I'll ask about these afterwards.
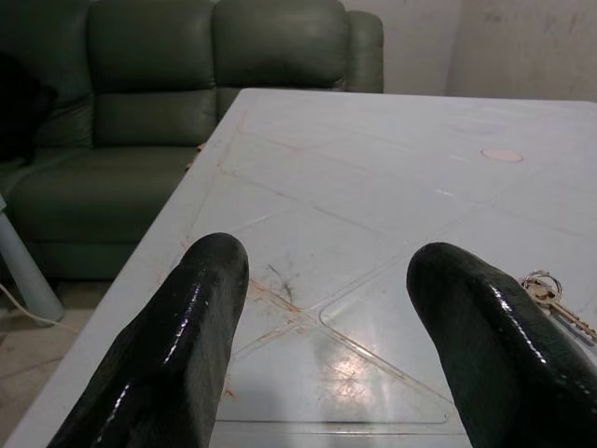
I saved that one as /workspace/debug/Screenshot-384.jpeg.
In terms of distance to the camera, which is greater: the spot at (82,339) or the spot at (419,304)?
The spot at (82,339).
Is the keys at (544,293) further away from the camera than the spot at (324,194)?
No.
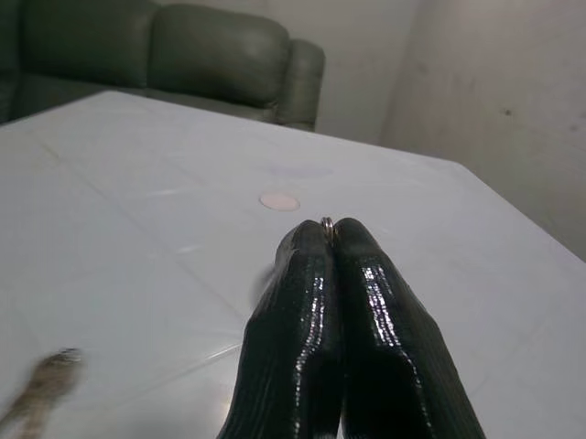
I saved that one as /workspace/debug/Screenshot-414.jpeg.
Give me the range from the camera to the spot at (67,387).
~18.6 centimetres.
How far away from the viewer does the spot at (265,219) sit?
~39.1 centimetres.
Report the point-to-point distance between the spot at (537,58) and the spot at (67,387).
~100.2 centimetres.
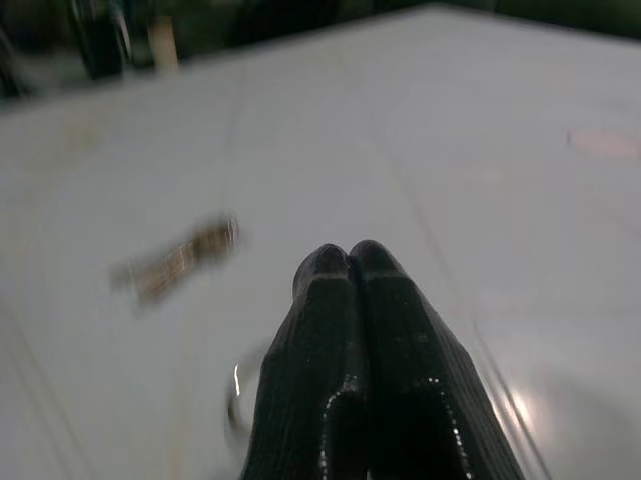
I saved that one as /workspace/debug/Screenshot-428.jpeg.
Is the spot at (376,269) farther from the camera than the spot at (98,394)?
No.
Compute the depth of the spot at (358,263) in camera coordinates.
~8.4 centimetres.
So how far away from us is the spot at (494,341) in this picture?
~15.7 centimetres.
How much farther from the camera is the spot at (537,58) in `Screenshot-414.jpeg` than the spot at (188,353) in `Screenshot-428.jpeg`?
66.2 centimetres.
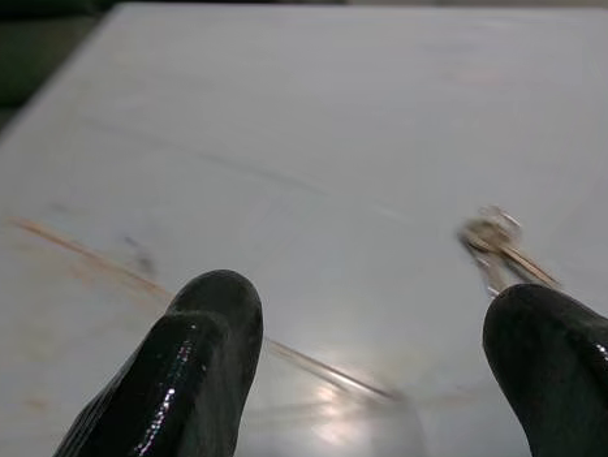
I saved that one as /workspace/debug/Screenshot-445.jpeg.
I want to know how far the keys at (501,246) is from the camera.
~24.7 centimetres.
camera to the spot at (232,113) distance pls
~41.5 centimetres.
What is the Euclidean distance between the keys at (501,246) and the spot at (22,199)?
~26.0 centimetres.
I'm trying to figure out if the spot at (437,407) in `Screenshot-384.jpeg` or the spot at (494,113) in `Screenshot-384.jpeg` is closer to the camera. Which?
The spot at (437,407) in `Screenshot-384.jpeg`.
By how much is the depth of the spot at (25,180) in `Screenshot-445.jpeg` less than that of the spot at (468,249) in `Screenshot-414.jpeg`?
9.1 centimetres.
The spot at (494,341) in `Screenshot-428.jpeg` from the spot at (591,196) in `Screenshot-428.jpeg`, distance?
~14.2 centimetres.
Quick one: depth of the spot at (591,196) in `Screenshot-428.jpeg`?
~24.2 centimetres.
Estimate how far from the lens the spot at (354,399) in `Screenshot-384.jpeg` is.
~18.1 centimetres.
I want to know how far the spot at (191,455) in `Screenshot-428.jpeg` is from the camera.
~12.5 centimetres.
